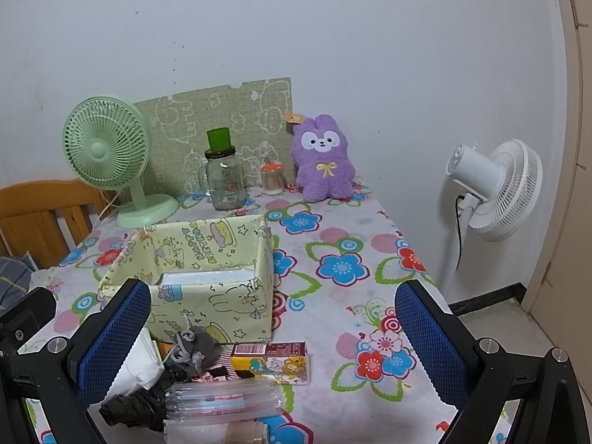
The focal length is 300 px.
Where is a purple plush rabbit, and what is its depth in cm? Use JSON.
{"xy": [326, 173], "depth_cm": 65.3}
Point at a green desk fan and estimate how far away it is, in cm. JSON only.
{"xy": [105, 136], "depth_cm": 53.4}
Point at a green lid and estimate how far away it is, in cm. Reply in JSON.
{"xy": [219, 140], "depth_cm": 64.1}
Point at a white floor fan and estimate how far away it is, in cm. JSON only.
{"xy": [502, 183], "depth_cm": 58.7}
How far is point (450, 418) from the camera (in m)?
0.18
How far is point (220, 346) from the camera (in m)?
0.32
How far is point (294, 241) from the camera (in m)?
0.53
